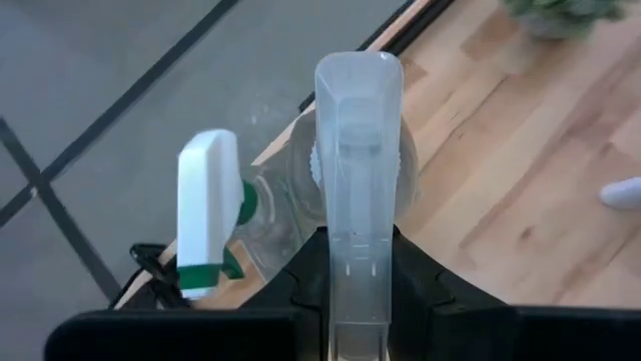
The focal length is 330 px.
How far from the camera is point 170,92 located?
1542 mm

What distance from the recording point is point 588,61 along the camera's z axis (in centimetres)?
42.3

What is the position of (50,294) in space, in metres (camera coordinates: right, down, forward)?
(-1.197, 0.486, 1.404)

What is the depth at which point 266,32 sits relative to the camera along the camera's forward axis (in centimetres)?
153.7

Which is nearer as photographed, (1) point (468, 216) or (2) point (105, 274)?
(1) point (468, 216)

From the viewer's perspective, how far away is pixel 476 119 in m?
0.431

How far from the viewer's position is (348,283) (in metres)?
0.087

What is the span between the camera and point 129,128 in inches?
60.30

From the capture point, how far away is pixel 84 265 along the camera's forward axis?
1406mm

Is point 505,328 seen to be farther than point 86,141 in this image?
No

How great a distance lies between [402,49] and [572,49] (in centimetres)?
22.4

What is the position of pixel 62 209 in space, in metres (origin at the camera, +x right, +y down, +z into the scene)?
(-1.214, 0.120, 1.490)

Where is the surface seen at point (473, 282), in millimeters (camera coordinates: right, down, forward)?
(182, 120, 392)

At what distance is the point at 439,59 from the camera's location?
17.97 inches

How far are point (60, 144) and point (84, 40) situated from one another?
0.579m

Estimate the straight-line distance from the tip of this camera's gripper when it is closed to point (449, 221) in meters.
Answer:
0.337

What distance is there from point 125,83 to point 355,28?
1150 millimetres

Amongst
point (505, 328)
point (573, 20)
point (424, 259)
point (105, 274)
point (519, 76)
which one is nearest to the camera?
point (505, 328)

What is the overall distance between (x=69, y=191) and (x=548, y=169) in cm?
184.3

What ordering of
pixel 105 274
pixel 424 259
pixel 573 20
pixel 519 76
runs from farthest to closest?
pixel 105 274, pixel 519 76, pixel 573 20, pixel 424 259

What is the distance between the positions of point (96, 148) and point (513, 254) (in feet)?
5.782

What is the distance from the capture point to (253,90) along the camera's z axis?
1478mm

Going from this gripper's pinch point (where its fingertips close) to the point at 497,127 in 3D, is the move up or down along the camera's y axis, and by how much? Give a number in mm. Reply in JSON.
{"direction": "up", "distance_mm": 92}

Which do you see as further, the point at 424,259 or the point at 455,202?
the point at 455,202

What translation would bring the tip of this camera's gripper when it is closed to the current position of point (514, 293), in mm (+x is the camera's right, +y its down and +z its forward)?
(217, 112, 272)

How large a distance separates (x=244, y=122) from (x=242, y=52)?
36.1 centimetres

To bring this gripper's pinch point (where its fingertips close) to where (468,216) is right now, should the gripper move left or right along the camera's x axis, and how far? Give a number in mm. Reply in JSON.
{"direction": "right", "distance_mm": 173}
